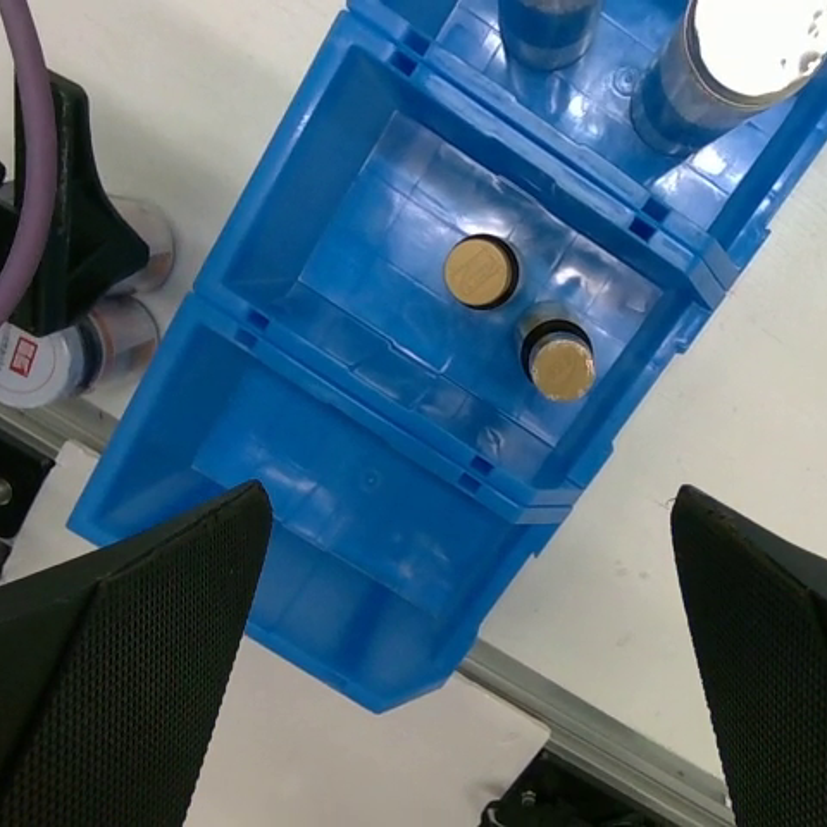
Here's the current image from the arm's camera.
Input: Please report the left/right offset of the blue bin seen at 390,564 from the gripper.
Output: Left by 7.0 centimetres.
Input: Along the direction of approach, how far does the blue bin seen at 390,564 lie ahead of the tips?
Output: 14.3 centimetres.
